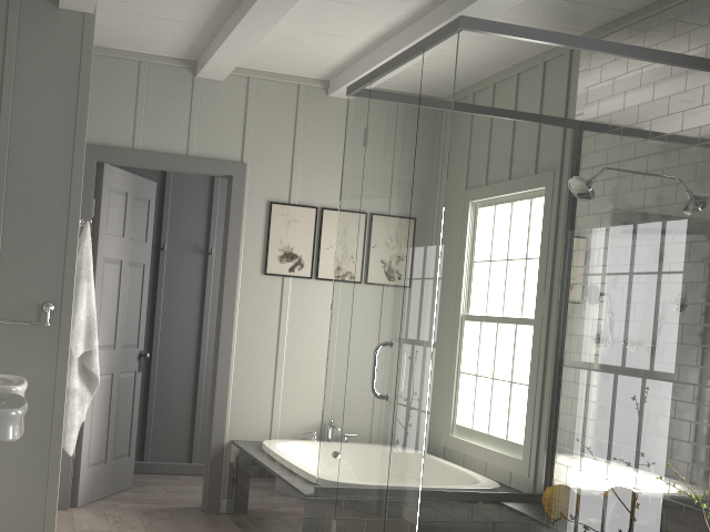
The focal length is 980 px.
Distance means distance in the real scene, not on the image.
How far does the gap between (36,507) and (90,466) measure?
4.06 feet

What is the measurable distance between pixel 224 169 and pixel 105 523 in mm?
2246

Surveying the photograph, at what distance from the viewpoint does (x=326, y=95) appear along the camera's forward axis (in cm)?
632

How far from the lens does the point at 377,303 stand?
3953 mm

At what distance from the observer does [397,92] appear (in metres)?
3.97

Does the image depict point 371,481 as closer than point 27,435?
Yes

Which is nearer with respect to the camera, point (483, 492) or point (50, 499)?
point (483, 492)

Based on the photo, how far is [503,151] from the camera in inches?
138

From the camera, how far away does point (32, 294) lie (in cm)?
473

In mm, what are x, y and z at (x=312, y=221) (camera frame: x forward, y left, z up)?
(6254, 273, 283)

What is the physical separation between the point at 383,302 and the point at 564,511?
41.1 inches

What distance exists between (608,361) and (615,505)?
53cm

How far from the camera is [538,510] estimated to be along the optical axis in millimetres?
3515

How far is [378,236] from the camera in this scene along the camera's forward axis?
402 cm

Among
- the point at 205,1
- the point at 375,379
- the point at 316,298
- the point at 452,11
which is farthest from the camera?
the point at 316,298

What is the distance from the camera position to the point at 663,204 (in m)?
3.70

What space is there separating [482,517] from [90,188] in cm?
339

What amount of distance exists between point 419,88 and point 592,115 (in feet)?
2.09

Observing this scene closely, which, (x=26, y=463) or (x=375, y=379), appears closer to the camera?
(x=375, y=379)

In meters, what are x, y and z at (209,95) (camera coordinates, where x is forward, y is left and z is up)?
(6.07, 0.90, 1.05)

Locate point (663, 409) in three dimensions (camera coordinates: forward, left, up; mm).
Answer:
(3688, -1144, -536)

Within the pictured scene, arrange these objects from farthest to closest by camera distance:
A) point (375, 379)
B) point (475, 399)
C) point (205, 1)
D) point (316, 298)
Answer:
1. point (316, 298)
2. point (205, 1)
3. point (375, 379)
4. point (475, 399)

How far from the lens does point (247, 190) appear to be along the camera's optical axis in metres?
6.14
